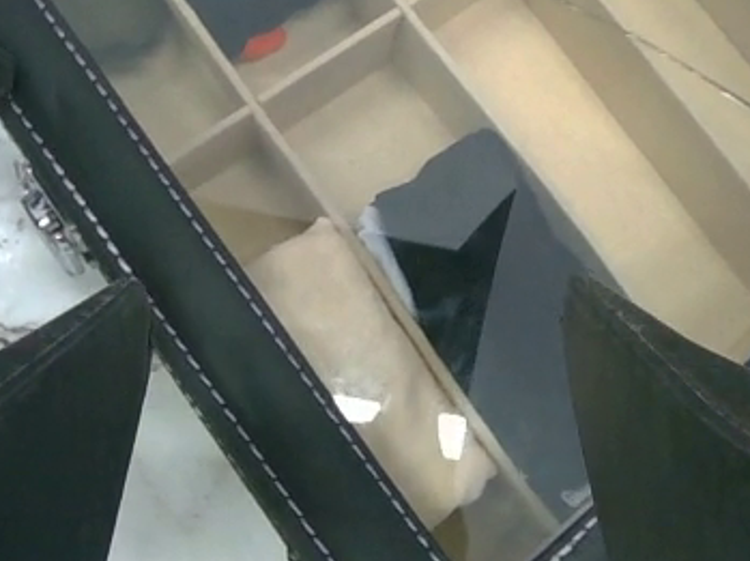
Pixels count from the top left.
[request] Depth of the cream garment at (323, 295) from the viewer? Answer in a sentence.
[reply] Its depth is about 243 mm.
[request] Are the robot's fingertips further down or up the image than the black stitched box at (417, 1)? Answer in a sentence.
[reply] In the image, the robot's fingertips appear further down.
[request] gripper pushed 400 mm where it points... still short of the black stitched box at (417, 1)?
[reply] Nope.
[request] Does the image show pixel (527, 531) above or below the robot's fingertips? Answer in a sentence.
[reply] Pixel (527, 531) appears below the robot's fingertips in the image.
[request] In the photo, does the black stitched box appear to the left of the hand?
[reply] Nope.
